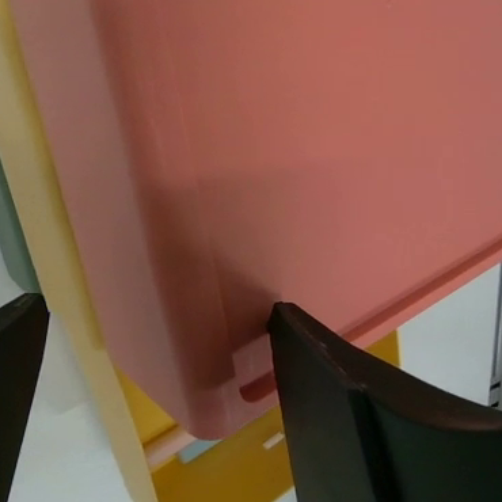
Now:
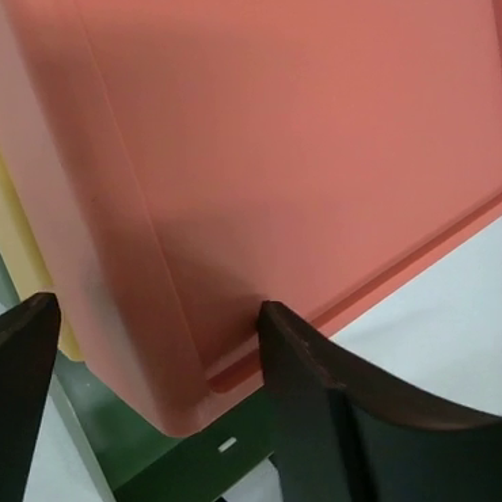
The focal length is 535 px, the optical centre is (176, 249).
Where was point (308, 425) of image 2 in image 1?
on the gripper
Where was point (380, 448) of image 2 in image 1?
on the gripper
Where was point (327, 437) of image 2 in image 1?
on the gripper
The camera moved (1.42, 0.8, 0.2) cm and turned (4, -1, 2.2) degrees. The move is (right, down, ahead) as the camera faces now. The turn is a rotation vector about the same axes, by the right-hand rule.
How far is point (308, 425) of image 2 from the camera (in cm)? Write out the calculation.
Same point in image 1: it moves with the camera, so can't triangulate
Depth by eye ≈ 9.3 cm
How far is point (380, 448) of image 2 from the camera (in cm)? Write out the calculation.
Same point in image 1: it moves with the camera, so can't triangulate
Depth by eye ≈ 6.0 cm
